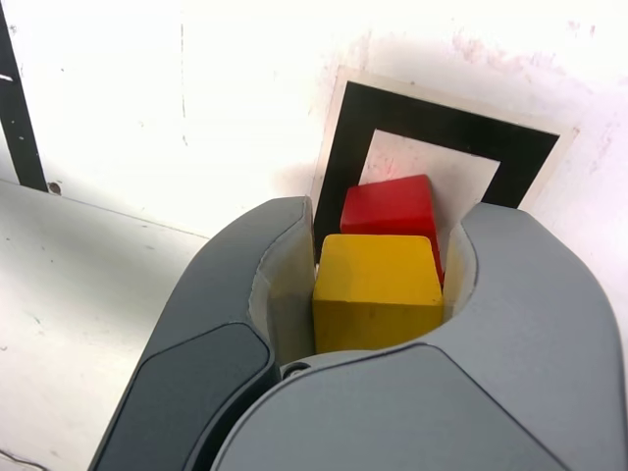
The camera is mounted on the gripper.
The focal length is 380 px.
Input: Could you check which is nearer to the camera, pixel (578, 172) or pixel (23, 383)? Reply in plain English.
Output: Pixel (578, 172) is the nearer one.
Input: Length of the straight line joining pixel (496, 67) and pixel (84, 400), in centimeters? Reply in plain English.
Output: They're about 44.5 cm apart.
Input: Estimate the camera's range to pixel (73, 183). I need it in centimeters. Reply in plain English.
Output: Depth: 23.4 cm.
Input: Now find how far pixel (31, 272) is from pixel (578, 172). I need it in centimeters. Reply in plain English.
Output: My estimate is 35.9 cm.
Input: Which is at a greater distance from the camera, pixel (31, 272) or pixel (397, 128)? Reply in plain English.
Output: I think pixel (31, 272).
